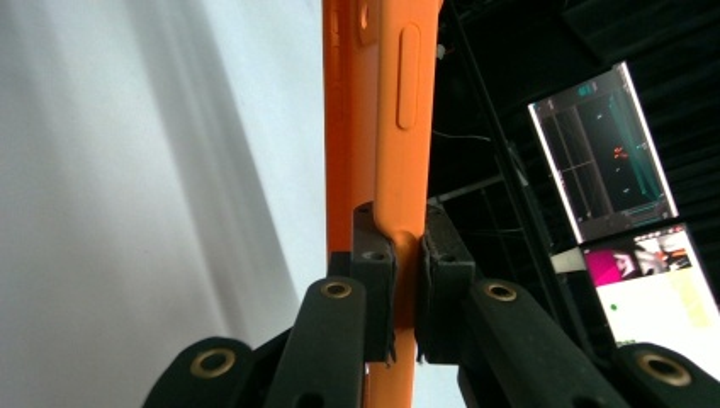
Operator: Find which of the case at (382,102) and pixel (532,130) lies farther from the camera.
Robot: Pixel (532,130).
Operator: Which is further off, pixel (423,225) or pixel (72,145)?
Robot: Pixel (72,145).
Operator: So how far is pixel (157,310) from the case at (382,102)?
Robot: 11.8 centimetres.
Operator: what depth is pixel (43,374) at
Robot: 10.4 centimetres.
